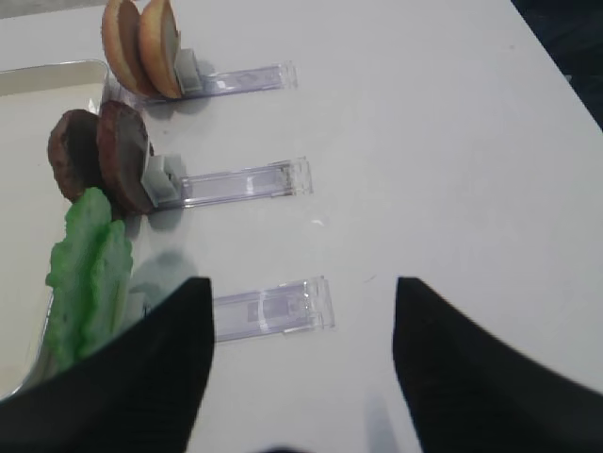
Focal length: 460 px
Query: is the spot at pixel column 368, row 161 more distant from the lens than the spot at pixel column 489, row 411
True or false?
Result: True
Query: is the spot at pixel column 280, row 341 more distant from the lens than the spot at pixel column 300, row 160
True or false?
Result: False
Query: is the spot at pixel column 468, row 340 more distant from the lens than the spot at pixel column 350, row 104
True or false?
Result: False
